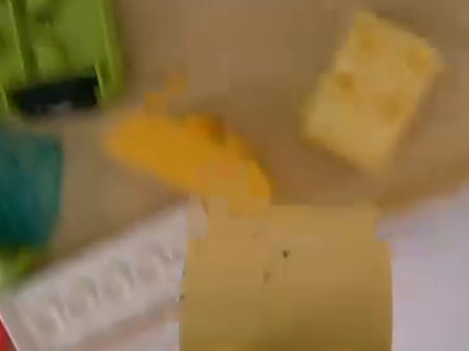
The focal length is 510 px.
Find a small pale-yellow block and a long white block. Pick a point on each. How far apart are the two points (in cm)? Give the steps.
Small pale-yellow block: at (372, 90), depth ≈ 16.9 cm
Long white block: at (101, 289), depth ≈ 19.4 cm
Gap across the image ≈ 12.1 cm
Depth gap = 19.4 - 16.9 = 2.5 cm
Distance = √(gap across the image² + depth gap²) = √(12.1² + 2.5²) = 12.4 cm
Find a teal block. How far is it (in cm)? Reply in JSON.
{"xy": [3, 184], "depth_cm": 19.5}
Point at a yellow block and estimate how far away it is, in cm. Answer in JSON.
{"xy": [284, 315], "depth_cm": 7.7}
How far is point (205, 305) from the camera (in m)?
0.078
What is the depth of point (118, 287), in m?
0.192
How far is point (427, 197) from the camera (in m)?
0.192
